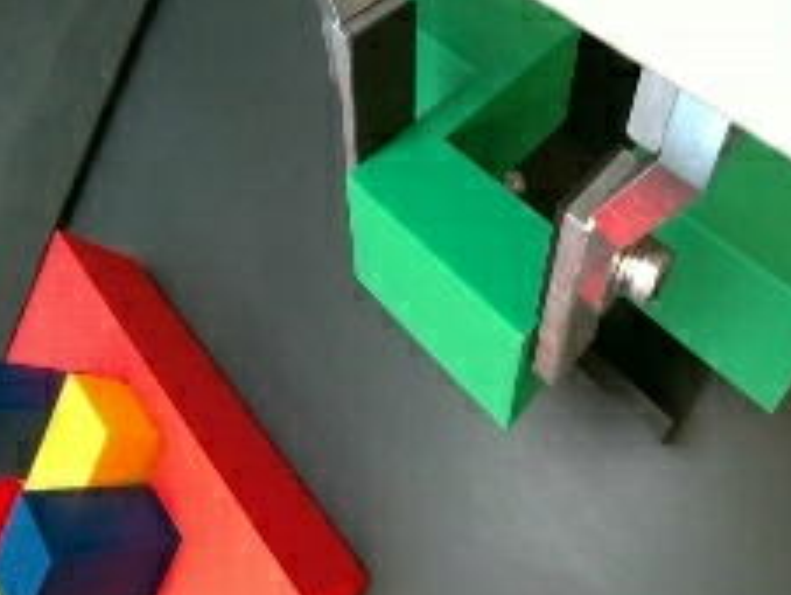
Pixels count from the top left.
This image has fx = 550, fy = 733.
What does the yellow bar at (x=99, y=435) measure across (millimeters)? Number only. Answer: 47
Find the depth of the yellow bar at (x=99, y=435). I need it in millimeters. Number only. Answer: 237
